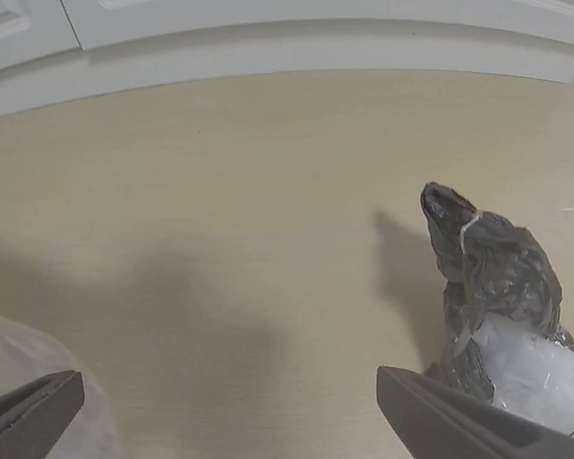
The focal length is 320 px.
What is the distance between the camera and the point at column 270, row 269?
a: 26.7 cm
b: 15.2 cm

a

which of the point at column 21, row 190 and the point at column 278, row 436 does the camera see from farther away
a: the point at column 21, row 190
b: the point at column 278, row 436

a

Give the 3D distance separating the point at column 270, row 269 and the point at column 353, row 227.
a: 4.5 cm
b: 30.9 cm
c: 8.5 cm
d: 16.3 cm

c

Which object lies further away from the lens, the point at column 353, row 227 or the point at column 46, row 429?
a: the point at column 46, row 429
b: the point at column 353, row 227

b

